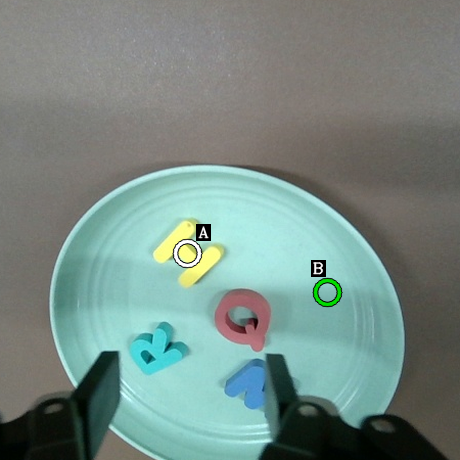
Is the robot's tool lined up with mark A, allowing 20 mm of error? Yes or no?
no
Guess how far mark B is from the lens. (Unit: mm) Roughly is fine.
222 mm
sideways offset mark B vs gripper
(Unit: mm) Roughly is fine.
72 mm to the right
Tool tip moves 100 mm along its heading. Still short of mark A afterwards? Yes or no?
no
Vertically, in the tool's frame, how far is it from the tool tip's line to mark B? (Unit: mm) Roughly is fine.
24 mm up
